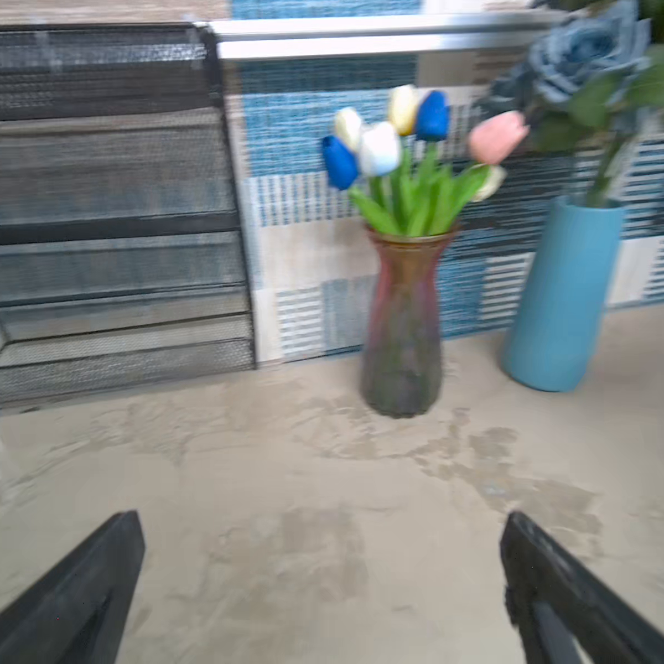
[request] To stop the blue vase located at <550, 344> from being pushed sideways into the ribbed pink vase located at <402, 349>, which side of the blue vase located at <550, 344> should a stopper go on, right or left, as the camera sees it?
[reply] left
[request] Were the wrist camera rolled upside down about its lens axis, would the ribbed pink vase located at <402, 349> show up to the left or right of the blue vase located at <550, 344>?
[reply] right
